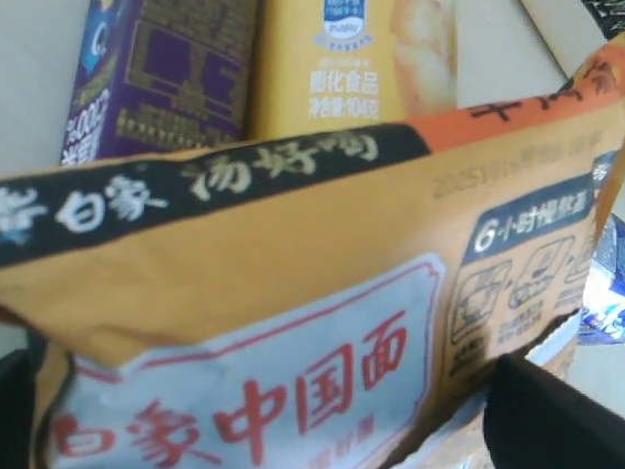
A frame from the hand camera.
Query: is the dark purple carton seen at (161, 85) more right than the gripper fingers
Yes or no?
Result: No
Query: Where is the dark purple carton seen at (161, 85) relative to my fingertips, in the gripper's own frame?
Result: 0.9 inches to the left, then 2.5 inches up, then 0.7 inches forward
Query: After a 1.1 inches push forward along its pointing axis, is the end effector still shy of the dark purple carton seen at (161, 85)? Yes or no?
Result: No
